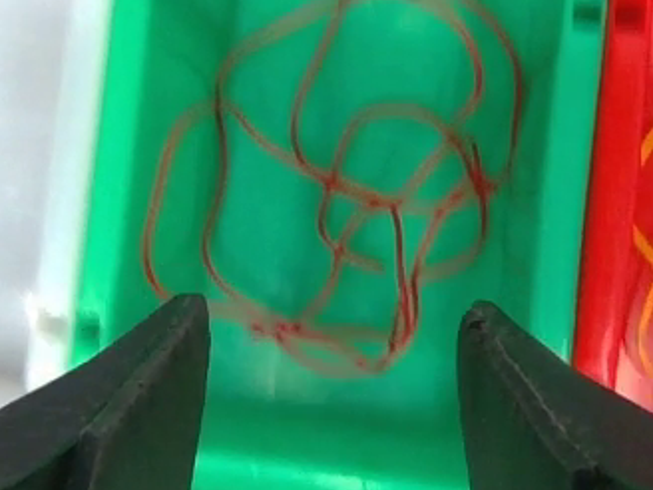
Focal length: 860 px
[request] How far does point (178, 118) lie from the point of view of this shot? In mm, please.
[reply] 244 millimetres
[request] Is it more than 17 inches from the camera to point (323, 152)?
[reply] no
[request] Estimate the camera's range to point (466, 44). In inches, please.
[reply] 10.8 inches
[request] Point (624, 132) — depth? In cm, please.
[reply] 19.8 centimetres
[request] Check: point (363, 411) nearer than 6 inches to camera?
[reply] no
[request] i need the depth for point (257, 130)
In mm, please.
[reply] 286 millimetres
